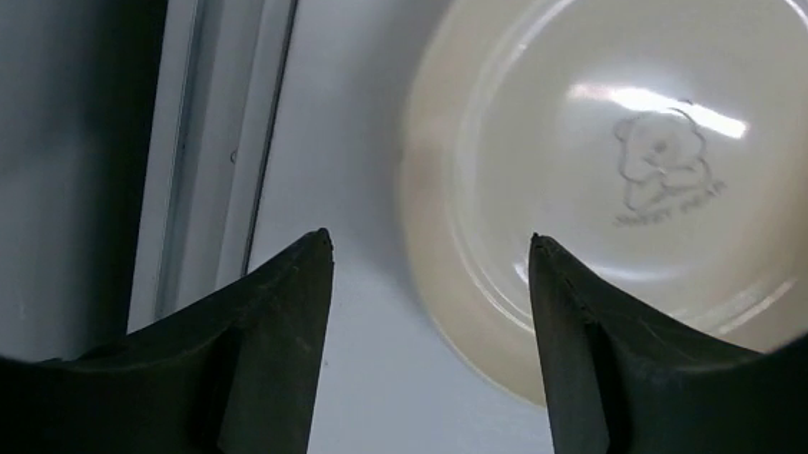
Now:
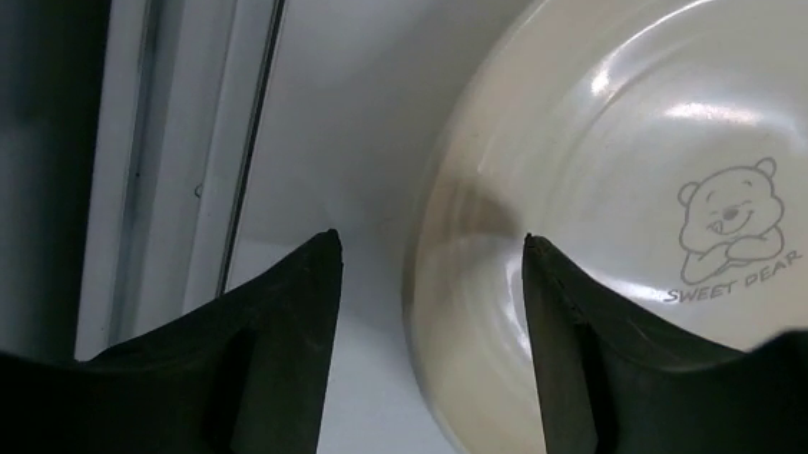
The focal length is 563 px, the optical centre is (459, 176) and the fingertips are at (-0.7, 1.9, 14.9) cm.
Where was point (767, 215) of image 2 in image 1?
[691, 149]
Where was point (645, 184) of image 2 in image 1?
[585, 123]
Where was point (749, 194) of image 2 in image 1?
[675, 130]
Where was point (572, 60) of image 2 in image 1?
[510, 29]
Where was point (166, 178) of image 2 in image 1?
[207, 148]
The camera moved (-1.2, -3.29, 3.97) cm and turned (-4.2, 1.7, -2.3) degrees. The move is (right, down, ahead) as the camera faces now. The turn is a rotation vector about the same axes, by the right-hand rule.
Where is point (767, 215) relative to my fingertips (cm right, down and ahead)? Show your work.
In image 1: (691, 149)
Lens distortion: small
Without the rotation = (691, 149) rotated by (4.2, -1.7, 2.3) degrees = (675, 117)
Shift in y = 117 - 215 = -98 px
Pixels from centre = 117 - 176 = -59 px
Depth = (focal length · move down - pixels from centre · move ahead) / shift = (563 · (-3.29) - (-59) · 3.97) / (-98) = (-1852.27 - (-234.23)) / (-98) = -1618.04 / (-98) = 16.5 cm
Right of the camera = (x - centre x) · depth / focal length = (767 - 459) · 16.5 / 563 = 9.0 cm
Down from the camera = (y - centre y) · depth / focal length = (215 - 176) · 16.5 / 563 = 1.1 cm
From the fingertips = (right, down, depth) - fingertips = (9.0, 1.1, 16.5) - (-0.7, 1.9, 14.9) = (9.7, -0.8, 1.6) cm
Between the fingers? no
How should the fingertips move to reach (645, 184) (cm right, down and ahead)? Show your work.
In image 1: (585, 123)
Lens distortion: small
Without the rotation = (585, 123) rotated by (4.2, -1.7, 2.3) degrees = (572, 86)
Shift in y = 86 - 184 = -98 px
Pixels from centre = 86 - 176 = -90 px
Depth = (focal length · move down - pixels from centre · move ahead) / shift = (563 · (-3.29) - (-90) · 3.97) / (-98) = (-1852.27 - (-357.3)) / (-98) = -1494.97 / (-98) = 15.3 cm
Right of the camera = (x - centre x) · depth / focal length = (645 - 459) · 15.3 / 563 = 5.1 cm
Down from the camera = (y - centre y) · depth / focal length = (184 - 176) · 15.3 / 563 = 0.2 cm
From the fingertips = (right, down, depth) - fingertips = (5.1, 0.2, 15.3) - (-0.7, 1.9, 14.9) = (5.8, -1.7, 0.4) cm
Between the fingers? no
